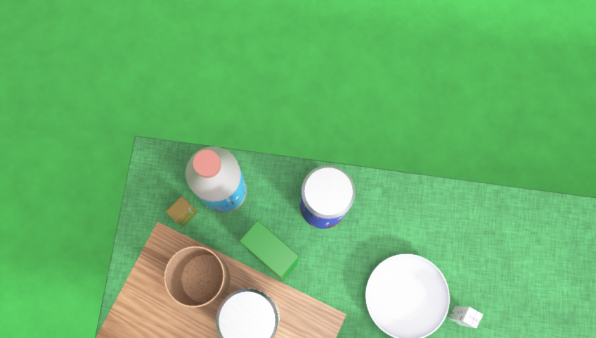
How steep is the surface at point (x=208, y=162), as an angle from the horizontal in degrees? 0
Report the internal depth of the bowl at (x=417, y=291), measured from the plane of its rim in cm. 2.8
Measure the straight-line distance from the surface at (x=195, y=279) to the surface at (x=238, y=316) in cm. 13.5
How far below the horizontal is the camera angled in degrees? 78
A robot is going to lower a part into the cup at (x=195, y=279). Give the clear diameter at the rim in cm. 7.0
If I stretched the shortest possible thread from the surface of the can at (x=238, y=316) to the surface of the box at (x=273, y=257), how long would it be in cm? 2.5
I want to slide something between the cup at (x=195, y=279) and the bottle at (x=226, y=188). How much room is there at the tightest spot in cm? 5.6
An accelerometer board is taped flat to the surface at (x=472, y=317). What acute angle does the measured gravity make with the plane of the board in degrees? 90
